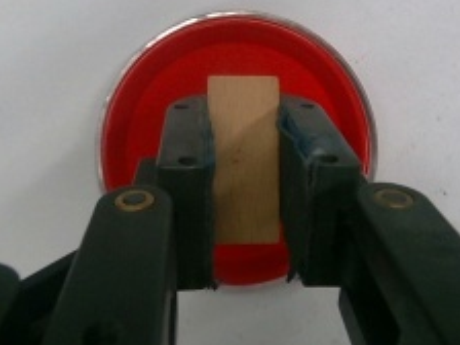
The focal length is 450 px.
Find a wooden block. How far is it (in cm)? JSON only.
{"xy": [243, 95], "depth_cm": 10.0}
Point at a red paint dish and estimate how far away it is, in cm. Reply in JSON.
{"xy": [235, 44], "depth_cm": 12.9}
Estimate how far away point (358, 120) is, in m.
0.121
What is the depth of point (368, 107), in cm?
12.3
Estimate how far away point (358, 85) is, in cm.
12.3
